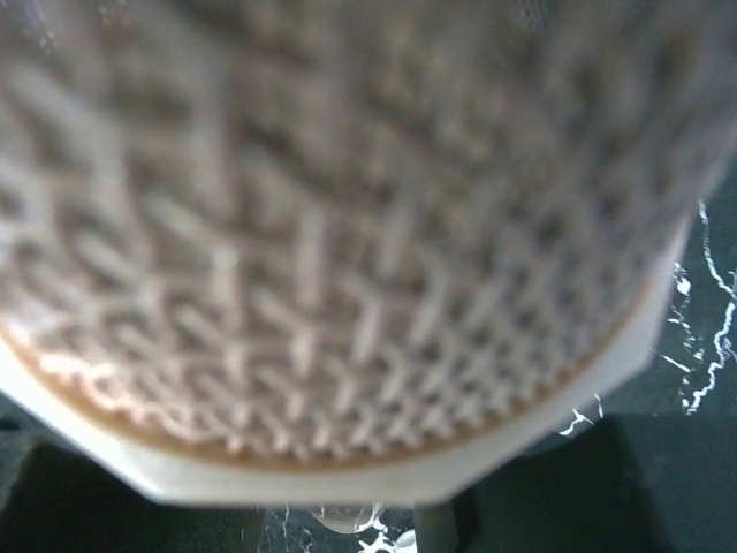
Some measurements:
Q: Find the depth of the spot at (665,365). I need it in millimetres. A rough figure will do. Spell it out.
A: two hundred eighty-one millimetres
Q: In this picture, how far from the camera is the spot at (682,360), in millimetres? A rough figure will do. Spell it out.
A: two hundred eighty millimetres
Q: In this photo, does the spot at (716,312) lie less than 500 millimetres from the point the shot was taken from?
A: yep
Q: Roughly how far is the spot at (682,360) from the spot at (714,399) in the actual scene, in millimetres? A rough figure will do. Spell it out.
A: thirty-three millimetres
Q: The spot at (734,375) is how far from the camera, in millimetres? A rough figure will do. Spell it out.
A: two hundred eighty-three millimetres
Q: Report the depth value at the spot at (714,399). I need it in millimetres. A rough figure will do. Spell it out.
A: two hundred eighty-seven millimetres
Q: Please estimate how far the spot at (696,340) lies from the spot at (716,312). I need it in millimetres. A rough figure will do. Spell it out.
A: eighteen millimetres
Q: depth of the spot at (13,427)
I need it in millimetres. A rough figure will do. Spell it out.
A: two hundred seventy millimetres
